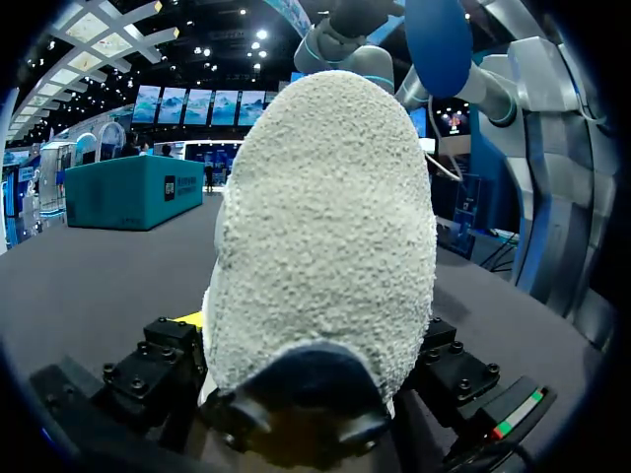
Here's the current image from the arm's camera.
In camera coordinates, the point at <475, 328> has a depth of 13.0 cm.
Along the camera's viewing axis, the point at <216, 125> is 485.2 cm out.
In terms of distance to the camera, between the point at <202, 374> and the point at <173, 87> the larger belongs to the point at <173, 87>.
